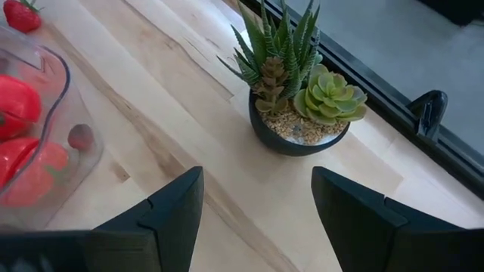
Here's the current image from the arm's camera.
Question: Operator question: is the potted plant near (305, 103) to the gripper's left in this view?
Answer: nope

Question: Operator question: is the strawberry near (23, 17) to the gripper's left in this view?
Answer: yep

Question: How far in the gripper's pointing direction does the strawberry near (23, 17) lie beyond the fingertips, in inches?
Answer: 8.0 in

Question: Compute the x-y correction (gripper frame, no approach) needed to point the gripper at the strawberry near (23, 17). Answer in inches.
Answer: left by 9.9 in; up by 3.3 in

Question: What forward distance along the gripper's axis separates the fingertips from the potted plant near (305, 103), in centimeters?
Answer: 12.2 cm

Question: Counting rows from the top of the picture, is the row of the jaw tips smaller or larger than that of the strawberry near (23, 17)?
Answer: larger

